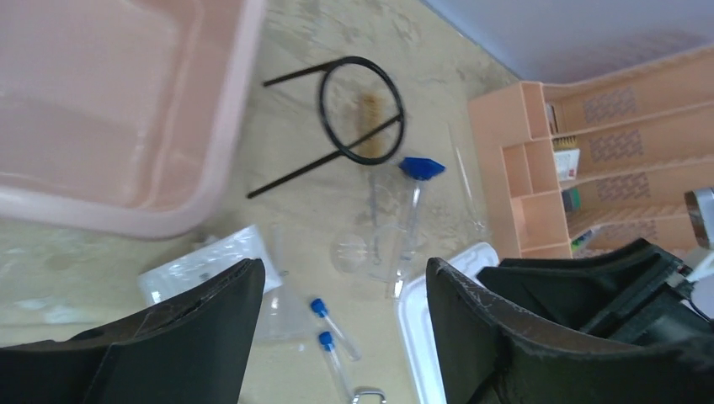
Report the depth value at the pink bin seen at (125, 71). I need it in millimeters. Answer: 278
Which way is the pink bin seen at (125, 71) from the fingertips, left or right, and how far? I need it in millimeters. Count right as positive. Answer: -177
